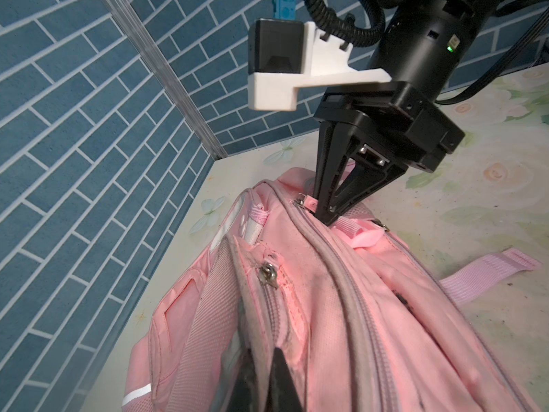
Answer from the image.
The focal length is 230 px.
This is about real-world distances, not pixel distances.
**Any idea how far the spot at [303, 60] is from the spot at [30, 388]? Answer in a sentence.**
As the crow flies, the spot at [303, 60] to the spot at [30, 388] is 0.551 meters.

**Can you estimate how far the spot at [294, 235] is from the spot at [528, 147]? Answer in a sentence.**
The real-world distance between the spot at [528, 147] and the spot at [294, 235] is approximately 0.362 meters.

**Please report the distance between the lens and the spot at [234, 57]. Answer in a sentence.**
Judging by eye, the spot at [234, 57] is 0.564 meters from the camera.

**In this image, which is closer: the spot at [30, 388] or the spot at [267, 241]? Answer in a sentence.**
Between the spot at [30, 388] and the spot at [267, 241], the one more in the foreground is the spot at [267, 241].

**Please tell me the depth of the spot at [303, 60] as seen from the camera. Answer in a sentence.**
Looking through the camera, the spot at [303, 60] is about 0.143 meters away.

**Need depth of the spot at [38, 321] from the camera. Answer in a sentence.**
The distance between the lens and the spot at [38, 321] is 0.341 meters.

